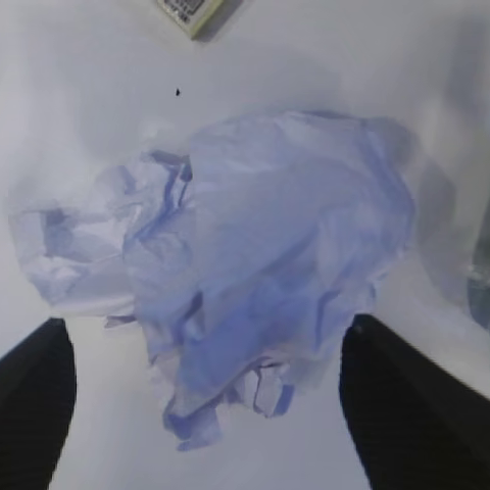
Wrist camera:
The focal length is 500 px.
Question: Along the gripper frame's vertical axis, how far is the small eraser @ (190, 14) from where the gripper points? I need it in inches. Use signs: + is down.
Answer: -3

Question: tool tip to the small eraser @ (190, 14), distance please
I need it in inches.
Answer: 4

